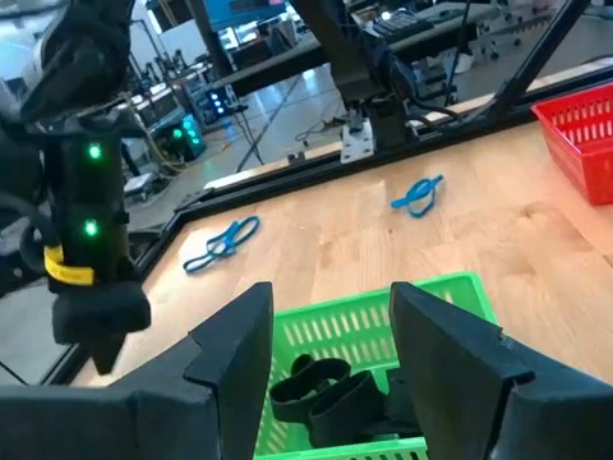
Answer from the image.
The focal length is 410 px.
Input: What's farther from the viewpoint: pixel 136,169 or pixel 521,120?
Output: Pixel 136,169 is further away.
Input: In three-dimensional space, how far apart are pixel 600,180 and pixel 480,266, in cm?
Output: Roughly 12.1 centimeters.
Input: Need depth of pixel 480,266 from the camera. [cm]
Output: That's 34.7 centimeters.
Input: Is pixel 318,165 more than 100 centimeters from where the picture was taken? (Y/N)
Output: N.
Input: What's the camera depth reading for pixel 206,170, in cm?
Output: 380.3 centimeters.
Input: How far back from the lens is pixel 600,180, in cm?
Output: About 34.4 centimeters.
Input: How far does pixel 485,88 lie from the point of view of this shot, in cm?
Output: About 298.5 centimeters.
